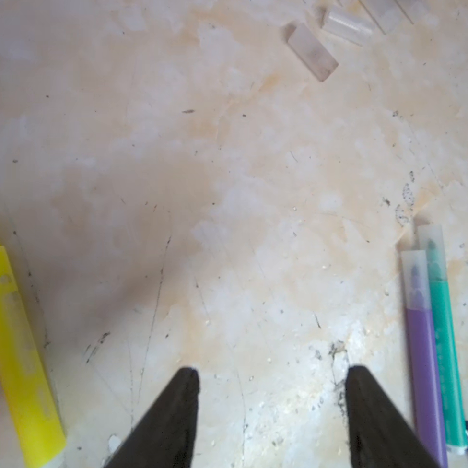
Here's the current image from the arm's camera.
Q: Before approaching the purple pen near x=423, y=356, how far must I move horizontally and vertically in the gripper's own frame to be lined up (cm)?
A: right: 9.6 cm, then down: 8.4 cm
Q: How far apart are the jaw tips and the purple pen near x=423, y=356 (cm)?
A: about 14.9 cm
